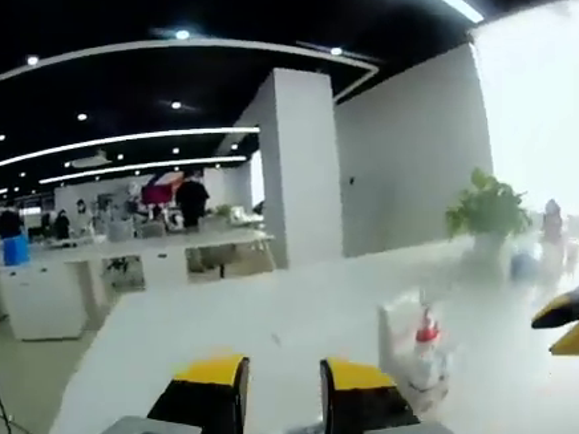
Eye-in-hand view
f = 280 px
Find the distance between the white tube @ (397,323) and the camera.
~0.26 meters
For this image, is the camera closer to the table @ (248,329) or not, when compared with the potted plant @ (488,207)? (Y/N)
Y
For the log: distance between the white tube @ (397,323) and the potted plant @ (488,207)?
~0.90 meters
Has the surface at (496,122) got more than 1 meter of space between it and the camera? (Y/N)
Y
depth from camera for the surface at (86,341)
~1.83 meters
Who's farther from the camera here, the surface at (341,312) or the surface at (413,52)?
the surface at (413,52)
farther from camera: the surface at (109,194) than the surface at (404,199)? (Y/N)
Y
